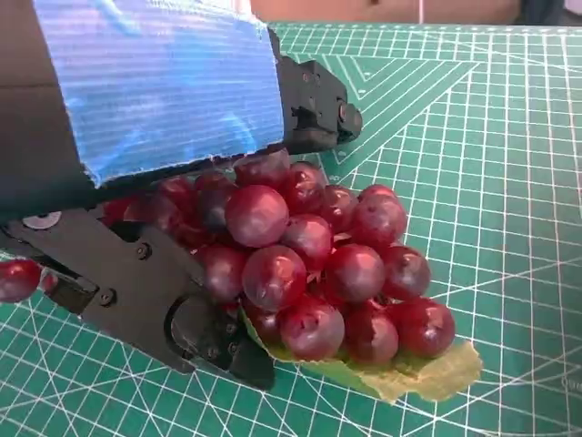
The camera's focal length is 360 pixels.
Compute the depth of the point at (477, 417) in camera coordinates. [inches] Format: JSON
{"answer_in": 5.4}
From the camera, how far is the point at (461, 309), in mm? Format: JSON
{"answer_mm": 159}
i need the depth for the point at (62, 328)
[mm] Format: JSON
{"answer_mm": 196}
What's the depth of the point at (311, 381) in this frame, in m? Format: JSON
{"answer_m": 0.157}
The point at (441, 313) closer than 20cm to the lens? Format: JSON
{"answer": true}
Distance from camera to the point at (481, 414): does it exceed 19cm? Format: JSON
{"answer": false}
